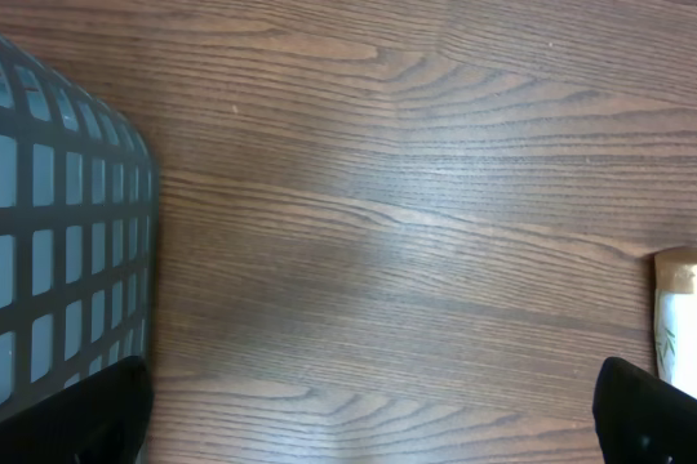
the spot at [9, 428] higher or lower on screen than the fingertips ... lower
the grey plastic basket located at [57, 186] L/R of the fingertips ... left
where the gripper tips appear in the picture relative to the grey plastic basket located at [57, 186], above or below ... below
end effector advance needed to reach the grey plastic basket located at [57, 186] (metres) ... 0.099
